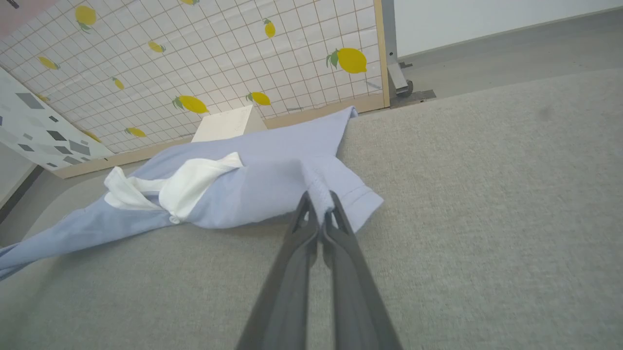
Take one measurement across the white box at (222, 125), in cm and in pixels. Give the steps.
Actual size ≈ 22.8 cm
Edge pixels: (195, 132), (261, 116)
Size in pixels = √((261 − 195)² + (132 − 116)²) = 68 px
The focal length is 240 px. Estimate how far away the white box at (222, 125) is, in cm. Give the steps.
Distance = focal length × actual size / size in pixels = 240 × 22.8 / 68 = 80.5 cm
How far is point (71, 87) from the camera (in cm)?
77.2
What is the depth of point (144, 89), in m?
0.767
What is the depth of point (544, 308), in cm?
14.6
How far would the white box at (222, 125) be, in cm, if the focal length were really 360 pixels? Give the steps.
Distance = focal length × actual size / size in pixels = 360 × 22.8 / 68 = 120.7 cm
